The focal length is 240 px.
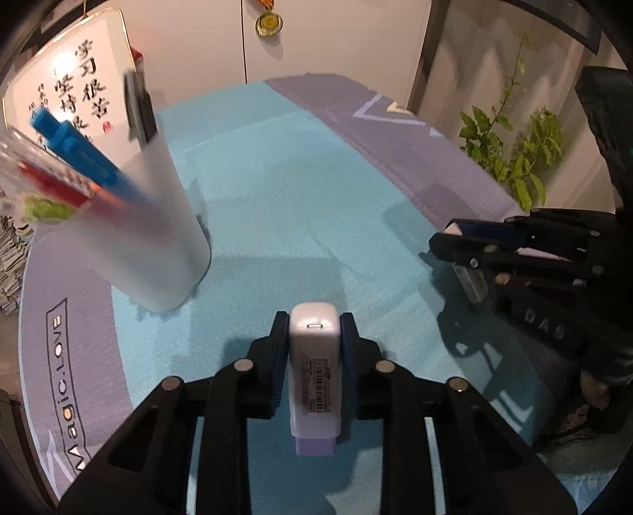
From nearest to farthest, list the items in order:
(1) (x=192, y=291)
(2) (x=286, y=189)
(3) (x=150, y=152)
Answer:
(3) (x=150, y=152)
(1) (x=192, y=291)
(2) (x=286, y=189)

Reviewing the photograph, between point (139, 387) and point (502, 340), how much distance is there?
240 mm

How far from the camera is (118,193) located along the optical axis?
62 mm

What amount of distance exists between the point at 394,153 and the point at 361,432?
24.4 centimetres

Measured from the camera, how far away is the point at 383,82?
58.2 centimetres

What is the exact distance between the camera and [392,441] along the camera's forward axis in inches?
1.86

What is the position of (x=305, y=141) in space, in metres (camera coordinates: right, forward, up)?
(-0.013, 0.229, 0.120)

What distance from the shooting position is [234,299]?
139 mm

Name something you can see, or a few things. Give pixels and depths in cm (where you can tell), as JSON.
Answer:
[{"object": "frosted pen cup", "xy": [150, 237], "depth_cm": 8.5}, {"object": "medal", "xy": [269, 23]}, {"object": "white correction tape", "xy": [314, 380], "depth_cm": 10.2}]

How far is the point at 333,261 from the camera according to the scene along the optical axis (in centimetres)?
15.6

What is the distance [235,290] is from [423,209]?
15.8 cm

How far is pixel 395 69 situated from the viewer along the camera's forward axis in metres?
0.547

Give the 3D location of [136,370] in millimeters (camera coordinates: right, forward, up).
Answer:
(-112, 107, -69)

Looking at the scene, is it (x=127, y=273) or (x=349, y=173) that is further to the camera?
(x=349, y=173)

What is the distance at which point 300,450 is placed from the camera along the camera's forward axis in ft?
0.300

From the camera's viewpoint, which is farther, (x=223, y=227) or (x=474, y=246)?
(x=223, y=227)

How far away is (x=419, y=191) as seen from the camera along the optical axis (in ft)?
0.656

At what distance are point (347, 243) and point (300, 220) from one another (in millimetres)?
37
